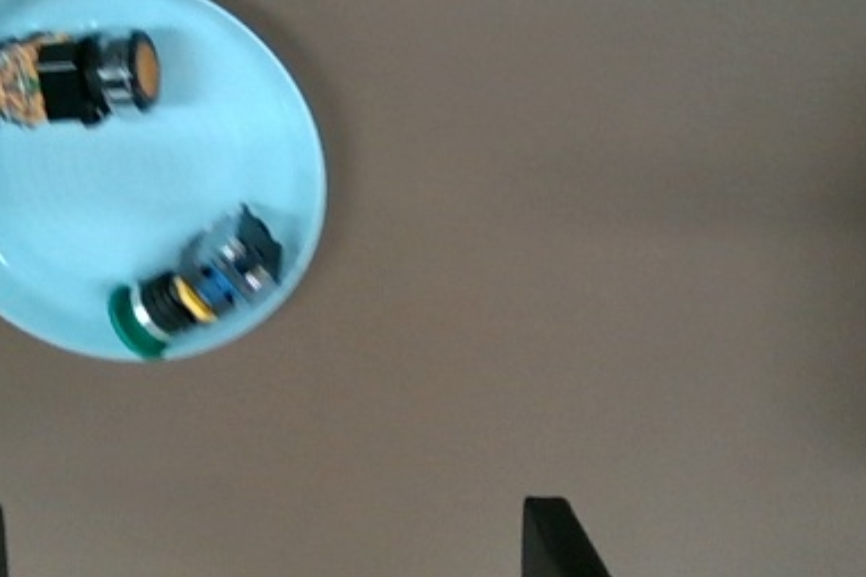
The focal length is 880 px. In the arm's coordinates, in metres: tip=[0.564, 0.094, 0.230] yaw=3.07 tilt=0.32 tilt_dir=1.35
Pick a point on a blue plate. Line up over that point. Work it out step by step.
Blue plate: at (50, 217)
Where the gripper would land: (326, 109)
Offset right in the picture: about -0.131 m
Offset up in the picture: about -0.051 m
Picture right, in the arm's axes = (cos(yaw), sin(yaw)) = (cos(3.07), sin(3.07)) = (-0.997, 0.072)
Picture up, in the arm's axes = (-sin(yaw), cos(yaw)) = (-0.072, -0.997)
Move = offset right * picture right + offset up * picture up = -0.131 * (-0.997, 0.072) + (-0.051) * (-0.072, -0.997) = (0.134, 0.041) m
Target = tip + move = (0.564, 0.094) + (0.134, 0.041) = (0.698, 0.135) m
Length of the move = sqrt(0.134^2 + 0.041^2) = 0.140 m
Lined up already (within 0.02 m)? 0.140 >= 0.02, so no
